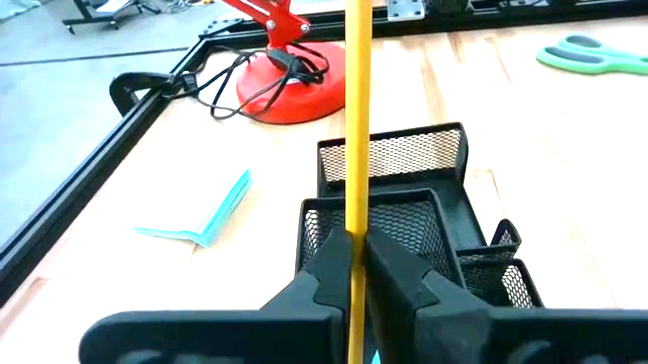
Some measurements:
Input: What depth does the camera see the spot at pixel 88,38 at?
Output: 3309 mm.
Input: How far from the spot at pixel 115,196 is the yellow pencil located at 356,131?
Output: 296 mm.
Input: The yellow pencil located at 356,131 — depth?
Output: 92 mm.
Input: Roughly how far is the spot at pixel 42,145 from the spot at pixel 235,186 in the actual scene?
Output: 2437 mm.
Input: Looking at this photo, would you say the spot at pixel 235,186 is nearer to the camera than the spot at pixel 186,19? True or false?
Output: True.
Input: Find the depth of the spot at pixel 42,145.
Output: 2011 mm.
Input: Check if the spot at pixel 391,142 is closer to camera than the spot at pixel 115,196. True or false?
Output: True.
